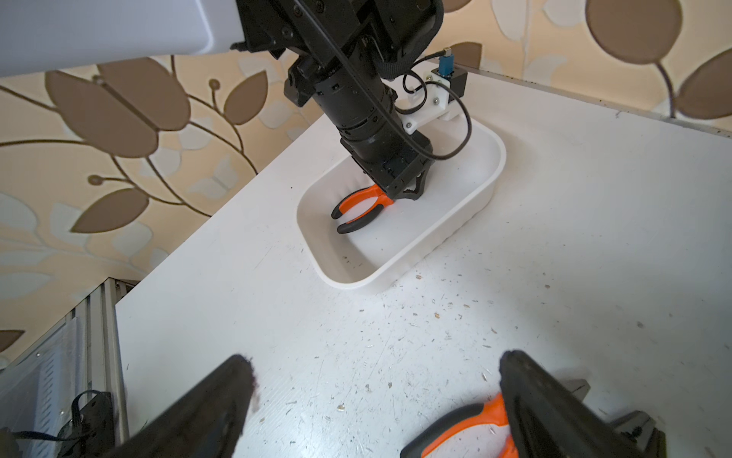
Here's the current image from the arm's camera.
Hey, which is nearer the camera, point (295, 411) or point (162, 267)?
point (295, 411)
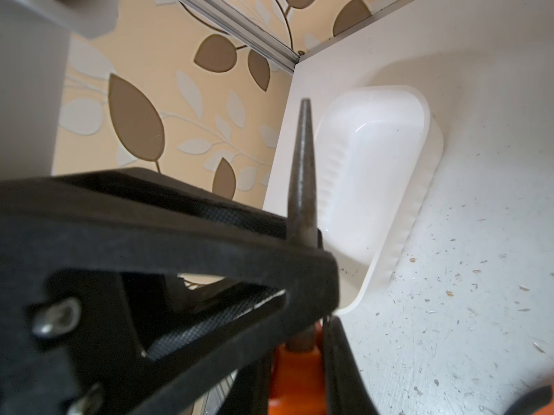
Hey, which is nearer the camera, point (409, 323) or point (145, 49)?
point (409, 323)
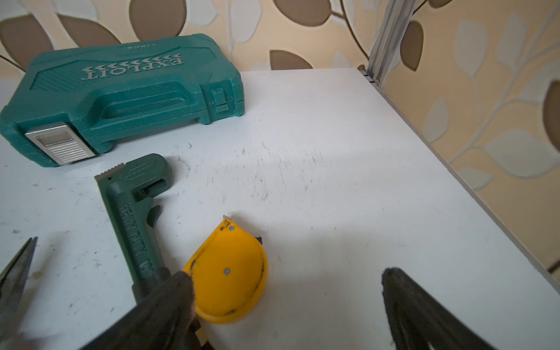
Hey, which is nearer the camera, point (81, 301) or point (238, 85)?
point (81, 301)
